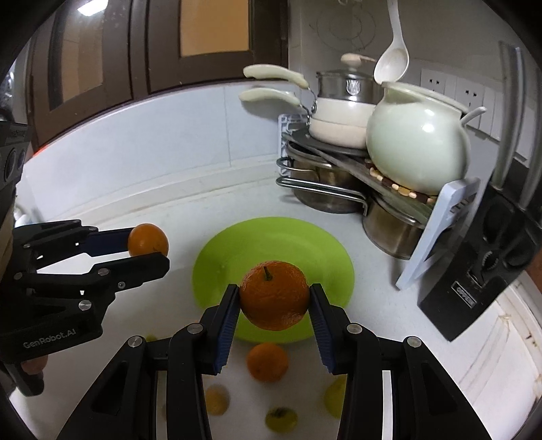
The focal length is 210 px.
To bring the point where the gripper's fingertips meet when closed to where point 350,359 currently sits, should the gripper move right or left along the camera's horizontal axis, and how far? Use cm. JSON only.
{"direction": "right", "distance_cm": 2.7}

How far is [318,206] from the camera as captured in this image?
0.413 meters

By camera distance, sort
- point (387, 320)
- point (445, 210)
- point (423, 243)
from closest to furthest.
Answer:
point (445, 210) < point (423, 243) < point (387, 320)

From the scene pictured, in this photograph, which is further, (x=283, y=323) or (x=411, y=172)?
(x=411, y=172)

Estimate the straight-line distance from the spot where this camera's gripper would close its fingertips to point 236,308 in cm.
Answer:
3.3

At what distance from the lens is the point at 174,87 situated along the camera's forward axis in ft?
1.203

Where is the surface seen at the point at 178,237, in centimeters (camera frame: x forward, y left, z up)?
(35.6, 17.6, -0.9)

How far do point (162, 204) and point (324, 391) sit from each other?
0.489 meters

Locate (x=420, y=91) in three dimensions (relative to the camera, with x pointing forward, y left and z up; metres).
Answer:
(0.142, -0.155, 0.151)

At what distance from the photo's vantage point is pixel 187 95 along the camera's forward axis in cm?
34.6

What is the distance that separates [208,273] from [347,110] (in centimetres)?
34.1

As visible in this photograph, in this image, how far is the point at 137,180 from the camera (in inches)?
16.11

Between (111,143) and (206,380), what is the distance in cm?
48.6

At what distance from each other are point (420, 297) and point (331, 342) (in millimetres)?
270

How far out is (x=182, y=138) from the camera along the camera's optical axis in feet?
1.318

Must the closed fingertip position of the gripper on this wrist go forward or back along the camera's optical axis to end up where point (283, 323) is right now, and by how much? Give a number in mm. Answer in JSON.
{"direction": "back", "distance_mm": 26}

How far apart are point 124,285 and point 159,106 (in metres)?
0.414

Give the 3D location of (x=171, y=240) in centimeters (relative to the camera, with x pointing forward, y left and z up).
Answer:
(35.1, 18.8, -1.5)

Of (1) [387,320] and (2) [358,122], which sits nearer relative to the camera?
(1) [387,320]

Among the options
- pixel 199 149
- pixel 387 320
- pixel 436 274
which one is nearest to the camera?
pixel 387 320

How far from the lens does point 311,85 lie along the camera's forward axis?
0.404m

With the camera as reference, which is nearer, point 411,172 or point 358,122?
point 411,172

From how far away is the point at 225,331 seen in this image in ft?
0.265

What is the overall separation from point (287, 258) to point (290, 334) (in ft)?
0.417

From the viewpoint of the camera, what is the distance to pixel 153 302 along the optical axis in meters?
0.249

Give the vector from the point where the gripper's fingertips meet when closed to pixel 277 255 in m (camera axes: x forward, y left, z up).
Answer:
(0.188, -0.004, 0.002)

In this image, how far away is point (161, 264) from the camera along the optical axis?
0.402 ft
